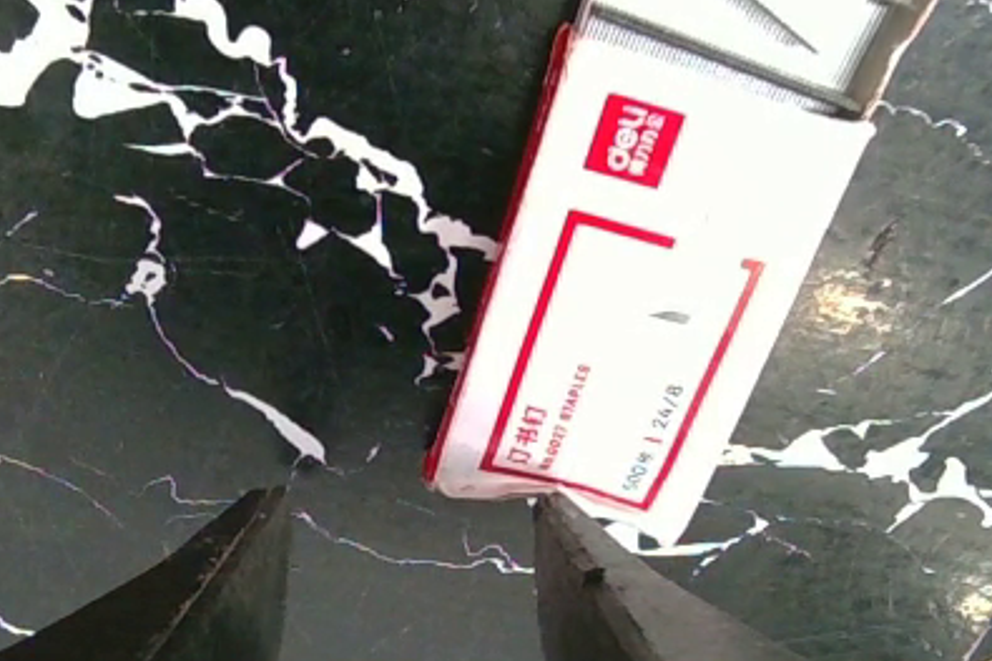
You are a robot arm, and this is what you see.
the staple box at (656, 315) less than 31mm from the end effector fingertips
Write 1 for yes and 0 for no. 0
